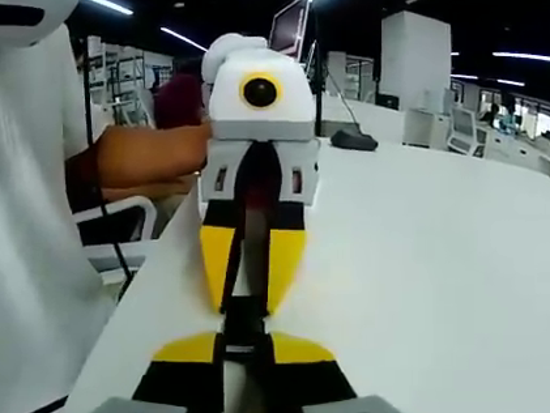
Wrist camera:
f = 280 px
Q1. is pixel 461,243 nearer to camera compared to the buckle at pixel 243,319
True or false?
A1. false

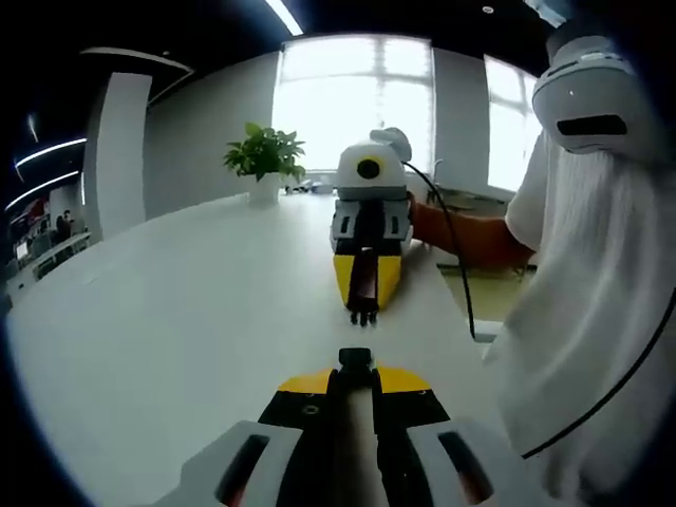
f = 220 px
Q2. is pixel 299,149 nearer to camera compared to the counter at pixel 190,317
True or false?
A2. false

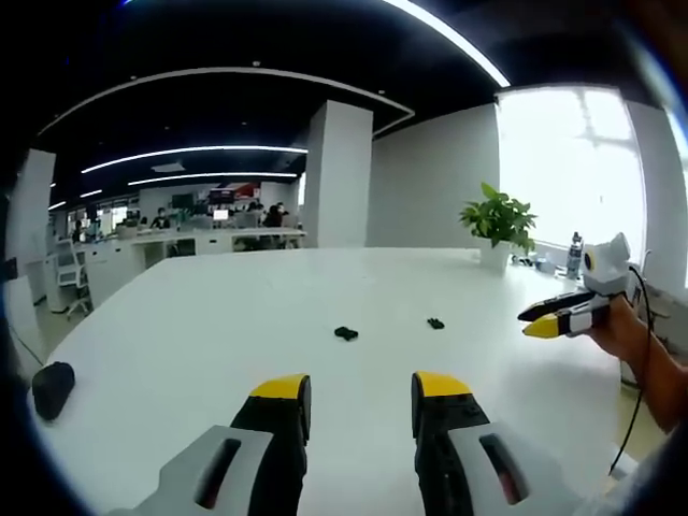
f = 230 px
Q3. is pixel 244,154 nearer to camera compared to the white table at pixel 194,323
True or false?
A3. false

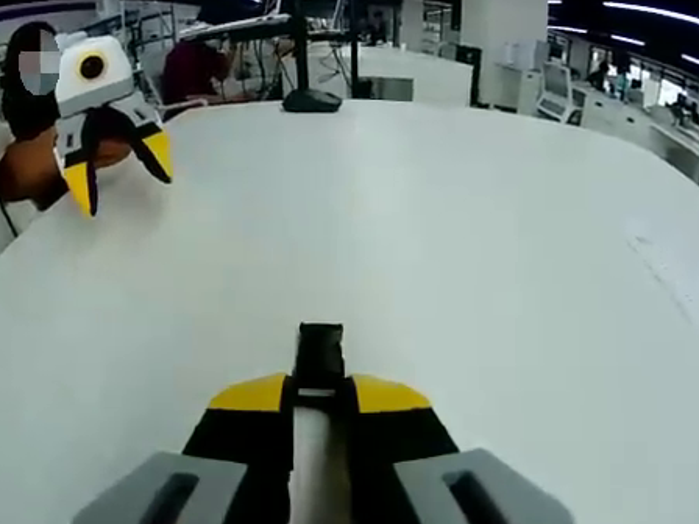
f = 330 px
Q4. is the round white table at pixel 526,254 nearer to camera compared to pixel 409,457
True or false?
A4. false

